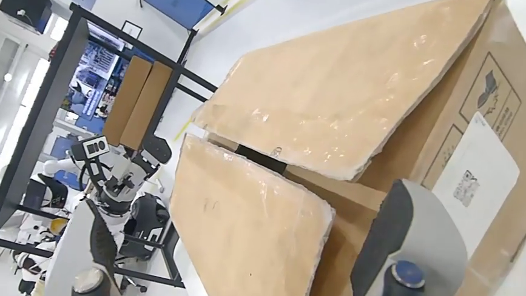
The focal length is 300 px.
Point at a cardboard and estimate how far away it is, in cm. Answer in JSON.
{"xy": [159, 76], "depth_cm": 93.4}
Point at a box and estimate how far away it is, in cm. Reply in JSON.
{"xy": [437, 96], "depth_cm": 14.2}
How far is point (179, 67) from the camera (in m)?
0.948
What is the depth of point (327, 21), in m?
1.772
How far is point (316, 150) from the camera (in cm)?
18.0
